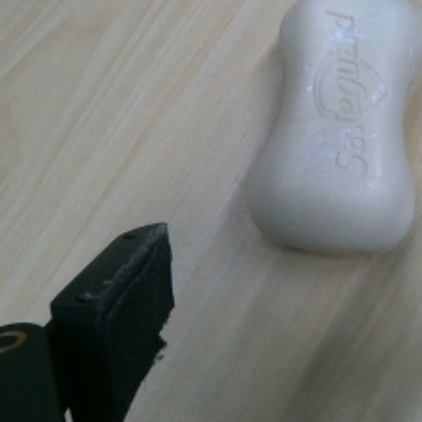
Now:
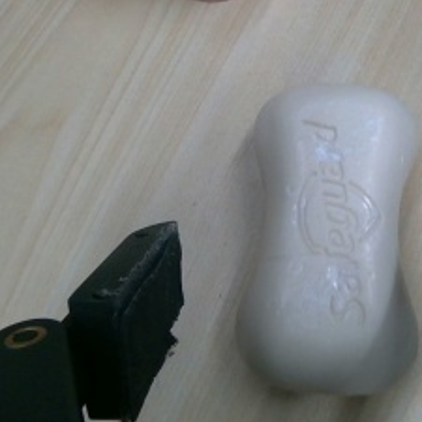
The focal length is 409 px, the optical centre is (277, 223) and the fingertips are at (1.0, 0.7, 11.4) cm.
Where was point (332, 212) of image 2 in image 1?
[344, 85]
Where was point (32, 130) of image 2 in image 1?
[79, 32]
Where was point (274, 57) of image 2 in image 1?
out of view
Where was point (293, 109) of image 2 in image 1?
[316, 1]
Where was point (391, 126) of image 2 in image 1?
[403, 20]
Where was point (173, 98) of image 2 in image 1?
[208, 11]
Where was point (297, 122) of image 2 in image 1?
[319, 12]
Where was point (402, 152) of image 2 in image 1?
[412, 45]
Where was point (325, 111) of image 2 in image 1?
[344, 3]
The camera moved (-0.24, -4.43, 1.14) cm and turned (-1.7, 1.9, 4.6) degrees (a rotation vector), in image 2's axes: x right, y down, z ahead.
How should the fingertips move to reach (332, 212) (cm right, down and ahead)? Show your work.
In image 1: (344, 85)
Lens distortion: small
Without the rotation = (344, 85) rotated by (1.7, -1.9, -4.6) degrees = (319, 68)
Shift in y = 68 - 212 = -144 px
Pixels from centre = 68 - 223 = -155 px
Depth = (focal length * move down - pixels from centre * move ahead) / shift = (409 * (-4.43) - (-155) * 1.14) / (-144) = (-1811.87 - (-176.7)) / (-144) = -1635.17 / (-144) = 11.4 cm
Right of the camera = (x - centre x) * depth / focal length = (332 - 277) * 11.4 / 409 = 1.5 cm
Down from the camera = (y - centre y) * depth / focal length = (212 - 223) * 11.4 / 409 = -0.3 cm
From the fingertips = (right, down, depth) - fingertips = (1.5, -0.3, 11.4) - (1.0, 0.7, 11.4) = (0.5, -1.0, 0.0) cm
If I closed now, would that point be between the fingertips? maybe
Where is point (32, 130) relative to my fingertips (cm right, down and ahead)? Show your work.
In image 1: (79, 32)
Lens distortion: small
Without the rotation = (79, 32) rotated by (1.7, -1.9, -4.6) degrees = (43, 31)
Shift in y = 31 - 130 = -99 px
Pixels from centre = 31 - 223 = -192 px
Depth = (focal length * move down - pixels from centre * move ahead) / shift = (409 * (-4.43) - (-192) * 1.14) / (-99) = (-1811.87 - (-218.88)) / (-99) = -1592.99 / (-99) = 16.1 cm
Right of the camera ~ -9.8 cm
Down from the camera ~ -3.7 cm
From the fingertips = (right, down, depth) - fingertips = (-9.8, -3.7, 16.1) - (1.0, 0.7, 11.4) = (-10.8, -4.4, 4.7) cm
If I closed now, would that point be between the fingertips? no
